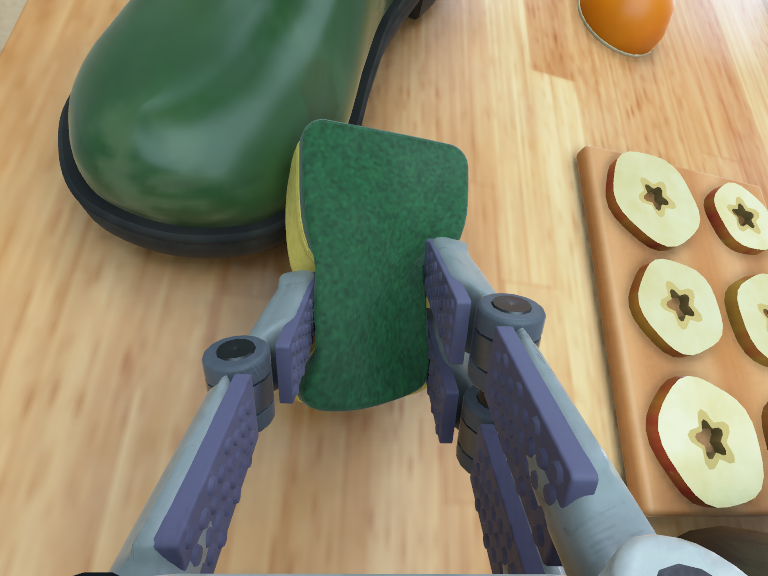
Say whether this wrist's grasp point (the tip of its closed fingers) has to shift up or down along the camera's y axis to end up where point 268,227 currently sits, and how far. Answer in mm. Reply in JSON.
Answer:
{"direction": "up", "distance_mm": 34}

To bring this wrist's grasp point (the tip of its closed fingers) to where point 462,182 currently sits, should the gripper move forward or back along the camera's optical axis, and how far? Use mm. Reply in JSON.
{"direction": "forward", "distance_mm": 24}

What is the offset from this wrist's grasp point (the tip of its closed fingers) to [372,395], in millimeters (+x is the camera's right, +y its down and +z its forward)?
(0, 24, 0)

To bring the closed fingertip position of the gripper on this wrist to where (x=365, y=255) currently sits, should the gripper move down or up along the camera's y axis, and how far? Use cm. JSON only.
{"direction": "up", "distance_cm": 2.1}

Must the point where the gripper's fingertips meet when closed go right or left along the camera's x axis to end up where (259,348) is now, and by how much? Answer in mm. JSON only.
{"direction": "left", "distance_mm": 25}

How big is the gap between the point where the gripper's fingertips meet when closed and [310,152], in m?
0.058

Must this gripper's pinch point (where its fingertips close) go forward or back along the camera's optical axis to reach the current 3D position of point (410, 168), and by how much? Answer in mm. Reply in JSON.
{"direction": "forward", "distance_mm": 18}

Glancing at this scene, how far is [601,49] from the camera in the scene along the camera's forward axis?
0.304m

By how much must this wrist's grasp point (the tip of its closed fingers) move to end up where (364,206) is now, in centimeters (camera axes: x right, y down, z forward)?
(-0.2, -3.8, 0.9)

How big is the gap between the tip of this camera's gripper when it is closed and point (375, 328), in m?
0.006

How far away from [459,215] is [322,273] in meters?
0.056

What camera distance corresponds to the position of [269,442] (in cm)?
15.9

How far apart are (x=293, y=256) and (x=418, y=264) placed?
4.6 centimetres

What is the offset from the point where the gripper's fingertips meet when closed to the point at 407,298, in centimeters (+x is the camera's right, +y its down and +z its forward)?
(1.2, -0.7, 0.8)

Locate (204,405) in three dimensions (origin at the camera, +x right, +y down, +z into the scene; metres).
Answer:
(-0.036, 0.024, 0.083)

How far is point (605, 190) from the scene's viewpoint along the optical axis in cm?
23.7

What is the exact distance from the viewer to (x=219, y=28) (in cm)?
14.7

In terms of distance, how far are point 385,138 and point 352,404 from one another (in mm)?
92

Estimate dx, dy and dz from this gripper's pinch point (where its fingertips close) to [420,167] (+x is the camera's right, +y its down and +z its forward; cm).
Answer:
(1.7, -5.4, 2.0)

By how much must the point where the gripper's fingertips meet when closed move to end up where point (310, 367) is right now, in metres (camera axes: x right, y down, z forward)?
(-0.018, 0.013, -0.009)
